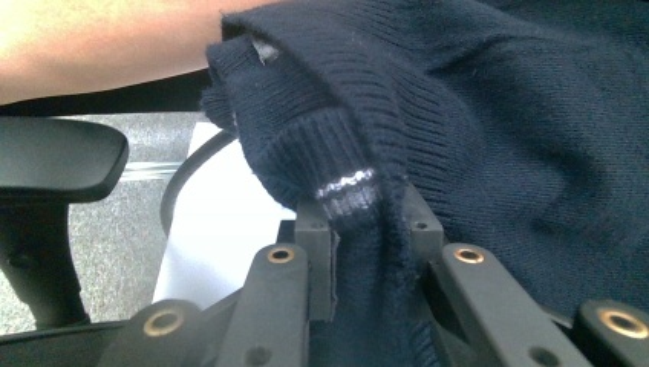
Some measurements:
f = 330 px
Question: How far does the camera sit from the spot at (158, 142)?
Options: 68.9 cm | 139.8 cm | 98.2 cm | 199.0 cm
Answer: 139.8 cm

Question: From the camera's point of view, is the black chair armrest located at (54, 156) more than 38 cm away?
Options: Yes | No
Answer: No

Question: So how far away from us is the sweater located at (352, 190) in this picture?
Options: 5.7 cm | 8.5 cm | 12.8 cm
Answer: 8.5 cm

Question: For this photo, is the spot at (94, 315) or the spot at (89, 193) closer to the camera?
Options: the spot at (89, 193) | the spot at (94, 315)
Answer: the spot at (89, 193)

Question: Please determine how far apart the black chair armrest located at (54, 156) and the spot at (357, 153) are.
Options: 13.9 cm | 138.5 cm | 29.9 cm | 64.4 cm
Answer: 29.9 cm

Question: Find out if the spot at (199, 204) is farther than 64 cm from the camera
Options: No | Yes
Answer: No

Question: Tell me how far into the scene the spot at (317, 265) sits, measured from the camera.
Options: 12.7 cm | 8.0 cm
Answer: 8.0 cm

